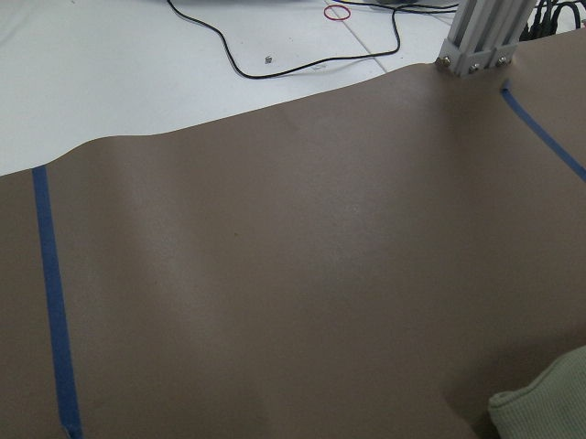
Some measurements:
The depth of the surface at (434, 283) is 28 cm.
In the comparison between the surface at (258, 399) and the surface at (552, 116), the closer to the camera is the surface at (258, 399).
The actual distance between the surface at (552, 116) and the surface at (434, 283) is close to 22 cm.
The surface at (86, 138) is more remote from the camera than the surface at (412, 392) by 25 cm.
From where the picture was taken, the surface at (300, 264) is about 29 cm away.
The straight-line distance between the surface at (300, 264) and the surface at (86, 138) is 34 cm.
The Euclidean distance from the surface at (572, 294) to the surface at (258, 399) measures 21 cm.
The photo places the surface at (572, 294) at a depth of 28 cm.
